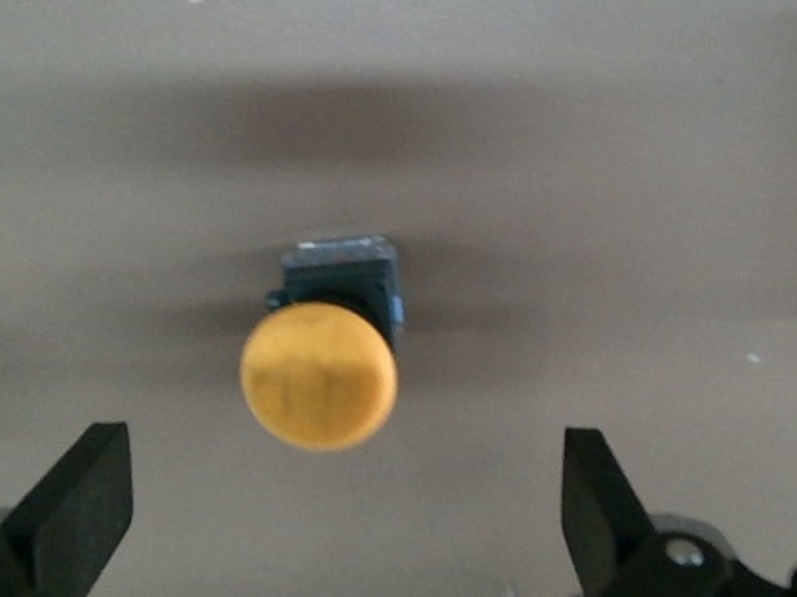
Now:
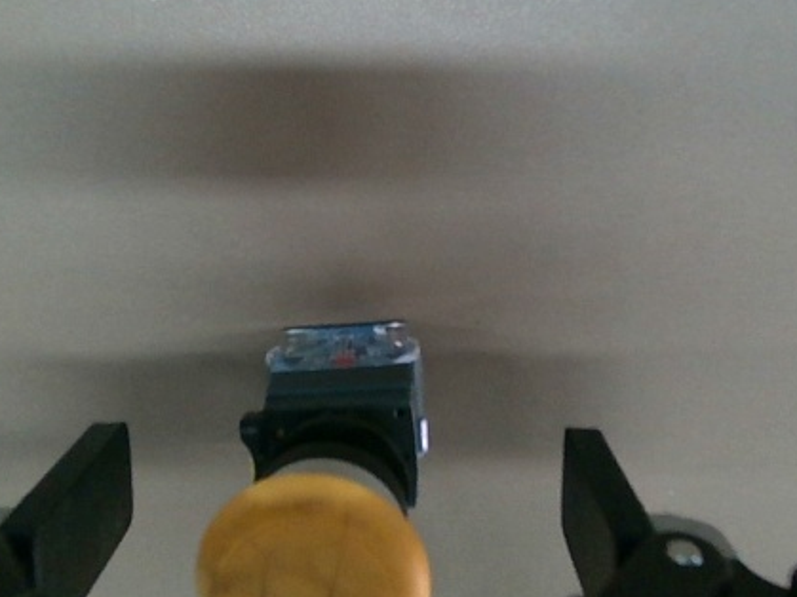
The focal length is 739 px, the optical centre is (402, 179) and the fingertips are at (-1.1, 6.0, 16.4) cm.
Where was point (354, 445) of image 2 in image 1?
[345, 300]
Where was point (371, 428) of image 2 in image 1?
[358, 294]
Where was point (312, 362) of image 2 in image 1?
[317, 261]
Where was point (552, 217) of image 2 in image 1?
[493, 158]
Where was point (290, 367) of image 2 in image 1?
[300, 265]
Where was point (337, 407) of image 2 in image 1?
[334, 285]
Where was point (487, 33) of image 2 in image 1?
[437, 17]
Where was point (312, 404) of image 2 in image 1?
[316, 284]
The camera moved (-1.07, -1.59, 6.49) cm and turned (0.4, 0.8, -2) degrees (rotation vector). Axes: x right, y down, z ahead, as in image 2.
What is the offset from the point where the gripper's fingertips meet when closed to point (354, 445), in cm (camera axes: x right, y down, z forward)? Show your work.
Match in image 1: (345, 300)
Lens distortion: small
Without the rotation = (345, 300) rotated by (-0.4, -0.8, 2) degrees = (330, 303)
Shift in y = 303 − 445 = -142 px
Pixels from centre = 303 − 179 = 124 px
Depth = (focal length × move down − pixels from centre × move ahead) ÷ shift = (739 × (-1.59) − 124 × 6.49) ÷ (-142) = (-1175.01 − 804.76) ÷ (-142) = -1979.77 ÷ (-142) = 13.9 cm
Right of the camera = (x − centre x) × depth ÷ focal length = (354 − 402) × 13.9 ÷ 739 = -0.9 cm
Down from the camera = (y − centre y) × depth ÷ focal length = (445 − 179) × 13.9 ÷ 739 = 5.0 cm
Offset = (right, down, depth) − fingertips = (-0.9, 5.0, 13.9) − (-1.1, 6.0, 16.4) = (0.2, -1.0, -2.5) cm
Between the fingers? maybe
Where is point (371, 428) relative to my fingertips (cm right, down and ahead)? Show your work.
Match in image 1: (358, 294)
Lens distortion: small
Without the rotation = (358, 294) rotated by (-0.4, -0.8, 2) degrees = (343, 298)
Shift in y = 298 − 428 = -130 px
Pixels from centre = 298 − 179 = 119 px
Depth = (focal length × move down − pixels from centre × move ahead) ÷ shift = (739 × (-1.59) − 119 × 6.49) ÷ (-130) = (-1175.01 − 772.31) ÷ (-130) = -1947.32 ÷ (-130) = 15.0 cm
Right of the camera = (x − centre x) × depth ÷ focal length = (371 − 402) × 15.0 ÷ 739 = -0.6 cm
Down from the camera = (y − centre y) × depth ÷ focal length = (428 − 179) × 15.0 ÷ 739 = 5.1 cm
Offset = (right, down, depth) − fingertips = (-0.6, 5.1, 15.0) − (-1.1, 6.0, 16.4) = (0.5, -0.9, -1.4) cm
Between the fingers? maybe
